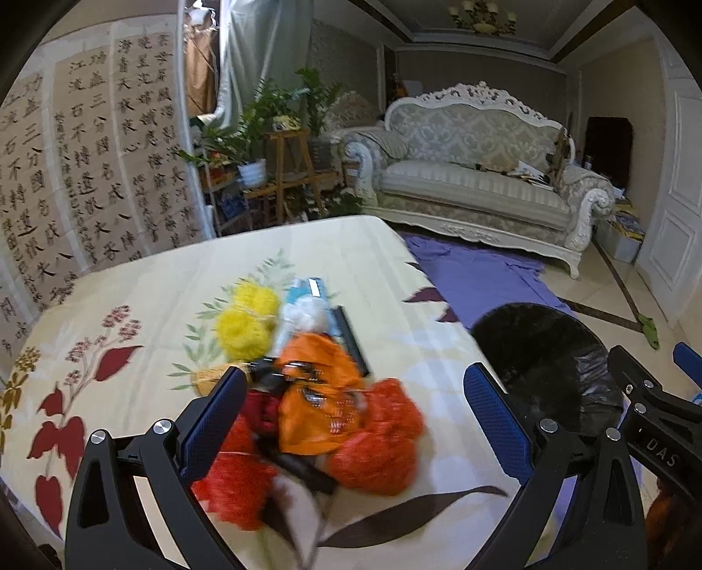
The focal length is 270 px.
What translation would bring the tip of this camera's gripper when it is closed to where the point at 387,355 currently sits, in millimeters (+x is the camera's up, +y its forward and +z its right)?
(-19, 104, 29)

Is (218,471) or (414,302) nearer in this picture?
(218,471)

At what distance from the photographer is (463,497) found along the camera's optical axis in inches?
5.13

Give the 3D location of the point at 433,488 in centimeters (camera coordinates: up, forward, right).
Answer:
(-12.9, 14.0, 5.2)

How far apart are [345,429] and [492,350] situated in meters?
0.347

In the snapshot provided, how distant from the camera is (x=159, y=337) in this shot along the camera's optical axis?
0.842ft

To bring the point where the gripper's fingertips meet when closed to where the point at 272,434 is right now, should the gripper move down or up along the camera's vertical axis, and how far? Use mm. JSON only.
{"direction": "down", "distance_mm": 62}

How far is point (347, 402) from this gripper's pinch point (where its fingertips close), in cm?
4.5

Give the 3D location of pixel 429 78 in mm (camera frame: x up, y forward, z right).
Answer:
(4258, 3871, 1473)

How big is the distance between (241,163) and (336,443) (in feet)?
4.868

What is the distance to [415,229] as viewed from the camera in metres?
1.853

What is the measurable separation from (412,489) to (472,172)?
5.675 ft

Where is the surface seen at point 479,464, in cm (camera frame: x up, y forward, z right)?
(-12.0, 14.8, 8.8)

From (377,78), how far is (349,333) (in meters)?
5.215

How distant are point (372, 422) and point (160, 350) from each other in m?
0.247

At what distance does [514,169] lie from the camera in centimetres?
157.4

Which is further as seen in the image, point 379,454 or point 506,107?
point 506,107

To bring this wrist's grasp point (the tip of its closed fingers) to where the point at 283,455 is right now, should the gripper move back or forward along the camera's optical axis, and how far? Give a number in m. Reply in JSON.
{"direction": "forward", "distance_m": 0.026}

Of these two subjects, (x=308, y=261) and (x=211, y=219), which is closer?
(x=308, y=261)

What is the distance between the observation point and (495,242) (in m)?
1.533

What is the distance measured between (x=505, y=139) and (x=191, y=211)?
7.188ft

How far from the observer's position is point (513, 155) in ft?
5.360

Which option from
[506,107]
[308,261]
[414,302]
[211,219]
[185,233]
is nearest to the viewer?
[414,302]

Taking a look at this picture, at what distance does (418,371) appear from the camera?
21.9 centimetres

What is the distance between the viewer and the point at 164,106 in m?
0.700

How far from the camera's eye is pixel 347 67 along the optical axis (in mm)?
2888

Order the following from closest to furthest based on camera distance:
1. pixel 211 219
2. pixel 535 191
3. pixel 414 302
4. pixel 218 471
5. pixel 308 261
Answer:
pixel 218 471
pixel 414 302
pixel 308 261
pixel 211 219
pixel 535 191
